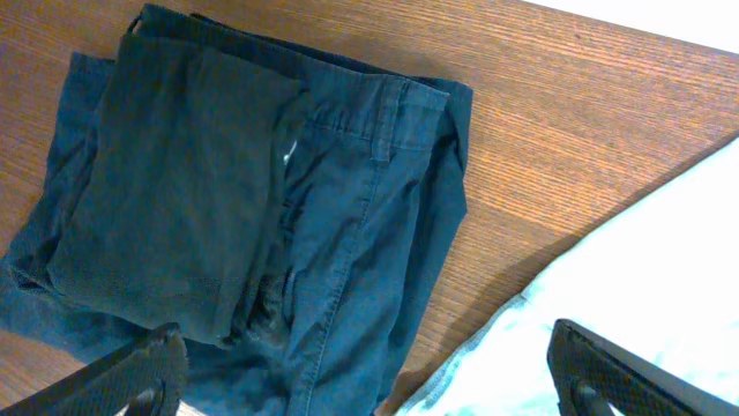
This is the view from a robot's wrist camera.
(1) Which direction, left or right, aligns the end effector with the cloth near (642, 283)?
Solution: Right.
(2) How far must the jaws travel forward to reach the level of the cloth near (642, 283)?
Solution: About 12.2 centimeters.
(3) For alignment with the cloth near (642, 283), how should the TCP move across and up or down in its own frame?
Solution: 17.3 centimeters right, then 7.5 centimeters down.
